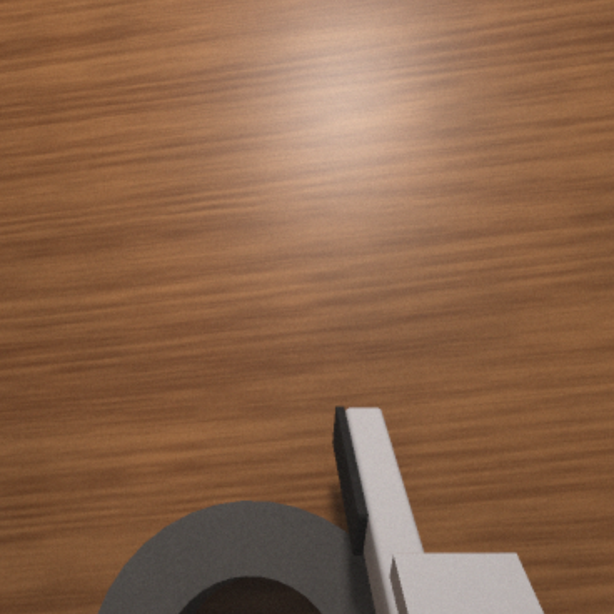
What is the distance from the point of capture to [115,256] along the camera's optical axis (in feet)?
0.525

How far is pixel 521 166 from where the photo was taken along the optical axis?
0.167 meters

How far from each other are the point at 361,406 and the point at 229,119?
0.086 meters

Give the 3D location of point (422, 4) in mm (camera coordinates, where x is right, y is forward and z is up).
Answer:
(31, 189, 83)

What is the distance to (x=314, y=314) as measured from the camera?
15.3 centimetres

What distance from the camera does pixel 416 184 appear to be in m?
0.166

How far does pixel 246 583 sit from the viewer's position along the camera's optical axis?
0.422 feet

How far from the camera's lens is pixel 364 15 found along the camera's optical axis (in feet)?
0.618

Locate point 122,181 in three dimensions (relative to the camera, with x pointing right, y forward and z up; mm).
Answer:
(-49, 169, 33)

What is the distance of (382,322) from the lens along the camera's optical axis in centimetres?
15.1

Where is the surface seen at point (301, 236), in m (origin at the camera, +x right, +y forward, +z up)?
(-0.002, 0.161, 0.017)

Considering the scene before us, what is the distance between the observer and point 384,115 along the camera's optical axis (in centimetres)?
17.5

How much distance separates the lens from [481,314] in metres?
0.152
